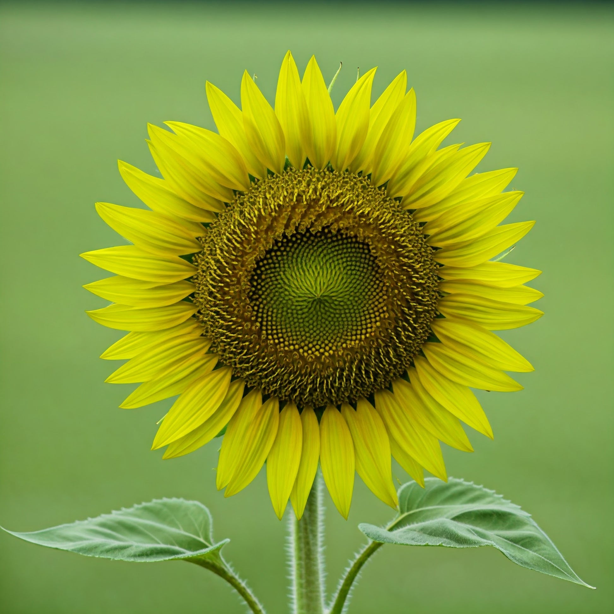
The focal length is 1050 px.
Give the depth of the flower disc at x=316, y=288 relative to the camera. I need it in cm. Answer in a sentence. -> The depth of the flower disc at x=316, y=288 is 53.8 centimetres.
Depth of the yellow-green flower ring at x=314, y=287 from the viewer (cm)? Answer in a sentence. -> Measured from the camera, the yellow-green flower ring at x=314, y=287 is 53.9 centimetres away.
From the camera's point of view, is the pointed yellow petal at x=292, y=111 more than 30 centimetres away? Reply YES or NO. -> YES.
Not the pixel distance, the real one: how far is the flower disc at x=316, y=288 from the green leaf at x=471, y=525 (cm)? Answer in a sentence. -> The Euclidean distance from the flower disc at x=316, y=288 to the green leaf at x=471, y=525 measures 14.7 centimetres.
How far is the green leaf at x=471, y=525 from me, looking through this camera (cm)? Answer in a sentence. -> Along the camera's viewing axis, the green leaf at x=471, y=525 is 54.3 centimetres out.
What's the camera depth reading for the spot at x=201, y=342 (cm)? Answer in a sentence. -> The spot at x=201, y=342 has a depth from the camera of 55.3 centimetres.
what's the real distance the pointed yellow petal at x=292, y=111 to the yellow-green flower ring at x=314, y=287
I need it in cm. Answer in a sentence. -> The real-world distance between the pointed yellow petal at x=292, y=111 and the yellow-green flower ring at x=314, y=287 is approximately 9.0 centimetres.
